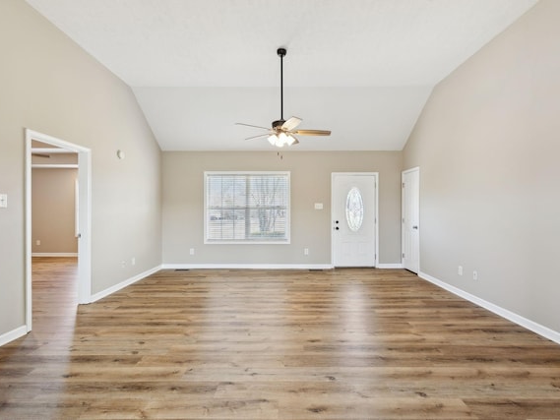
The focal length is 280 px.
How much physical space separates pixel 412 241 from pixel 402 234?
454 millimetres

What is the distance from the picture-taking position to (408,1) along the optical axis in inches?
107

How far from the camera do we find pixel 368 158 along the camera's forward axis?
6.15 m

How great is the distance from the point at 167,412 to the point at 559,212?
11.8ft

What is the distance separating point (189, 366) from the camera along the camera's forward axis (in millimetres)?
2282

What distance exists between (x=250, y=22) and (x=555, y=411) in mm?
4088

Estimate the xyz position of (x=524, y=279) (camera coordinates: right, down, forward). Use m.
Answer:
(2.60, 0.74, 2.95)

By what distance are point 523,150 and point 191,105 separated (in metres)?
4.85

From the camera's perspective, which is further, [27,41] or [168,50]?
[168,50]

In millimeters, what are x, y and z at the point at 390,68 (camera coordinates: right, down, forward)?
(1596, -2051, 4041)

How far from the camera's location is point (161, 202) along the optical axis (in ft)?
20.3

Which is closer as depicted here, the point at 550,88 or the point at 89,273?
the point at 550,88

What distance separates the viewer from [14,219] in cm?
275

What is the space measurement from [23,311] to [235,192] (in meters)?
4.05

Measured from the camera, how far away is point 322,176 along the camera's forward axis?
6.18 metres

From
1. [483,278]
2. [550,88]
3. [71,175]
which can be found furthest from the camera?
[71,175]

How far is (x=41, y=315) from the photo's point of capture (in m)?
3.43

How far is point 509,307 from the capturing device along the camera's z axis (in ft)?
10.3

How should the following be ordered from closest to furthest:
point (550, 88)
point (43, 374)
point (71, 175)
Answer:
point (43, 374)
point (550, 88)
point (71, 175)

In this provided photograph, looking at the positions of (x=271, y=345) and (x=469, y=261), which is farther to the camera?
(x=469, y=261)

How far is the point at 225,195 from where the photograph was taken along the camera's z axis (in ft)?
20.7

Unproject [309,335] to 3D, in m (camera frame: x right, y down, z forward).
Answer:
(0.30, 1.26, 2.81)

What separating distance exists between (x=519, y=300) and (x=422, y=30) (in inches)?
125
